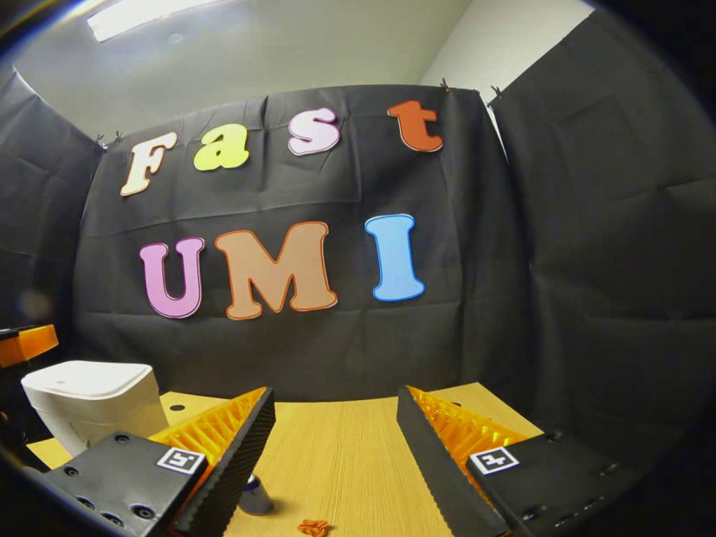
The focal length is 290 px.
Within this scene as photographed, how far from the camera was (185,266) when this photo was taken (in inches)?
31.98

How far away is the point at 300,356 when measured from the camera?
79.5cm

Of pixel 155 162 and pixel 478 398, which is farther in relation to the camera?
pixel 155 162

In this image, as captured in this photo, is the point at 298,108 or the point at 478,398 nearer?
the point at 478,398

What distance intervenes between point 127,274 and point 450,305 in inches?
43.48

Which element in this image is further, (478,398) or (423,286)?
(423,286)

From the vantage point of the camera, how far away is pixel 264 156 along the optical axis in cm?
91.8

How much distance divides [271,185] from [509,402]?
3.798 feet

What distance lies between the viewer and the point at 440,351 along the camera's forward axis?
797 millimetres

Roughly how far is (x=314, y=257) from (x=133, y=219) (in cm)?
72.3

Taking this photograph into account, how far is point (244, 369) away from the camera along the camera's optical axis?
78.4 centimetres

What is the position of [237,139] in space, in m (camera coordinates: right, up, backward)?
(-0.447, 0.583, -0.932)

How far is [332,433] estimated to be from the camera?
0.567 meters

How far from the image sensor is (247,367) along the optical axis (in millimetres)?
785

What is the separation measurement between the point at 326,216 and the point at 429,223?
320 millimetres

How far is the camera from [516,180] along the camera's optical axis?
2.809ft

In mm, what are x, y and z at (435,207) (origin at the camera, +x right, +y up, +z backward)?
(249, 224, -874)

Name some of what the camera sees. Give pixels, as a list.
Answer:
- small crumpled paper (313,527)
- pop can (255,497)
